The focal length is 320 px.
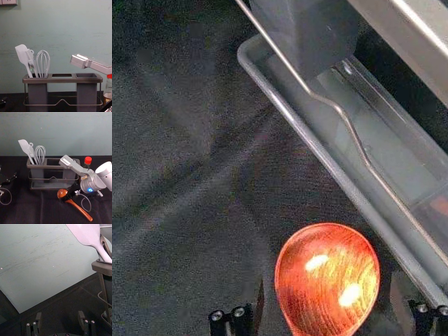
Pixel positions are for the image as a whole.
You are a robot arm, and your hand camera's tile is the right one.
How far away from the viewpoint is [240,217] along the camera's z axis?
21.8 centimetres

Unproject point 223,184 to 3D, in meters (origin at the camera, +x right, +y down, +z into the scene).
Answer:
(-0.039, 0.012, 0.226)

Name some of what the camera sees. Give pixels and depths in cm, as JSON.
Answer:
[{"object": "spoon", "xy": [326, 282], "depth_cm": 18.6}]

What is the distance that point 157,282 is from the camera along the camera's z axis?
0.213 meters

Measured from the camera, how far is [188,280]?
21.0 cm

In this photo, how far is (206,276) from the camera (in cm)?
20.9

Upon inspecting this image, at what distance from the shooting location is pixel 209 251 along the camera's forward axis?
0.214 meters

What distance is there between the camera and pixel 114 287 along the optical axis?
216mm

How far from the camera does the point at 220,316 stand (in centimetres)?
12.9

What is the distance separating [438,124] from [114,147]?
0.241 meters

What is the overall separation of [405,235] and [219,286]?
0.123m

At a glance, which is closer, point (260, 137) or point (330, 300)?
point (330, 300)

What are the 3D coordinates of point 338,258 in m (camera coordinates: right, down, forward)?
(0.035, 0.054, 0.187)

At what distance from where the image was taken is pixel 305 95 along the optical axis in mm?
235

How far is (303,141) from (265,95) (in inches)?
1.88

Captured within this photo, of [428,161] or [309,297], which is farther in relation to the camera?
[428,161]

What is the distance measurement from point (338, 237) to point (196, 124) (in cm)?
13.3

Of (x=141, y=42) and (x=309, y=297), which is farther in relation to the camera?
(x=141, y=42)
